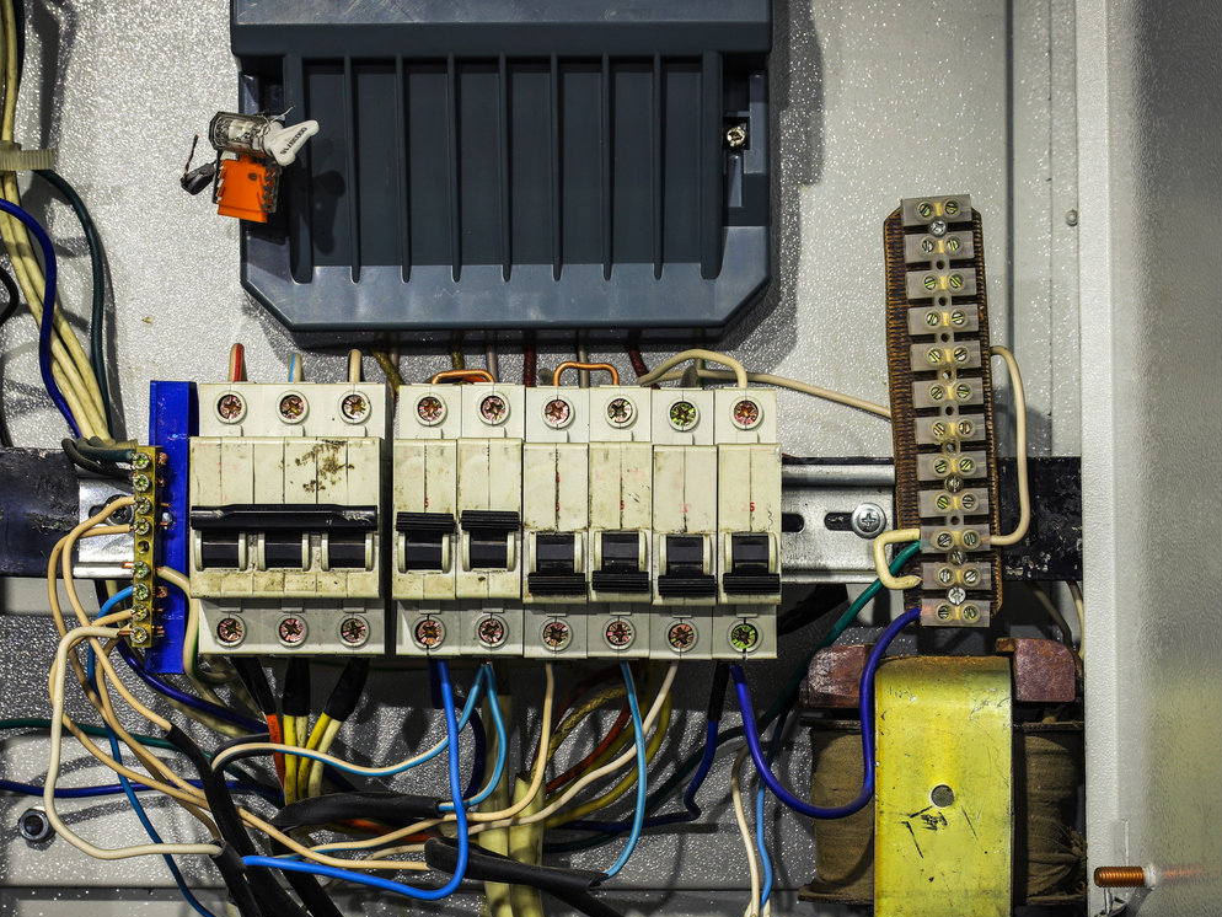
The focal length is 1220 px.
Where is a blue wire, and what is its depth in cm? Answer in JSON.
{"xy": [48, 295], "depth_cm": 38.3}
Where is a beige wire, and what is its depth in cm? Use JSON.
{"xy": [803, 390], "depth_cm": 38.0}
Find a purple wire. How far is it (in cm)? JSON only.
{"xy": [862, 719], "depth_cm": 34.0}
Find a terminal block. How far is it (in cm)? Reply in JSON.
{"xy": [944, 407], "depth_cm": 33.9}
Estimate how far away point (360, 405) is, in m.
0.34
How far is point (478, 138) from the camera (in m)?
0.38
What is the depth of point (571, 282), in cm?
38.0
